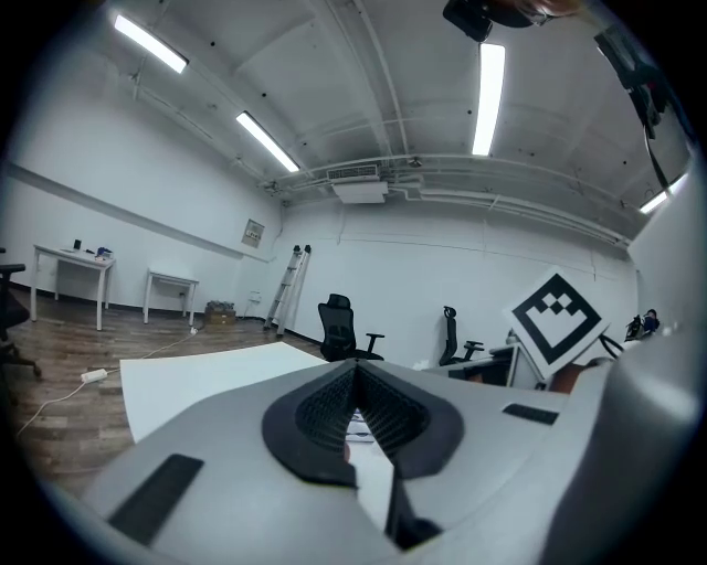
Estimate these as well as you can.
1. Is the spot at pixel [266, 243] further away from the camera than the spot at pixel [297, 334]? Return a boolean.
True
2. The spot at pixel [389, 254] is how far from the camera? Use m. Roughly is fine.
2.7
3. i need the depth for the spot at pixel [389, 236]
Use m. Roughly is fine.
2.8
4. How far off is the spot at pixel [389, 254] from the spot at pixel [442, 264]? Use m. Roughly is fine.
0.9
5. I'd like to know which is nearer the camera: the spot at pixel [287, 342] or the spot at pixel [355, 174].
spot at pixel [355, 174]
6. Tell me the distance from the viewpoint to the spot at pixel [442, 264]. Use m. Roughly is fine.
2.4
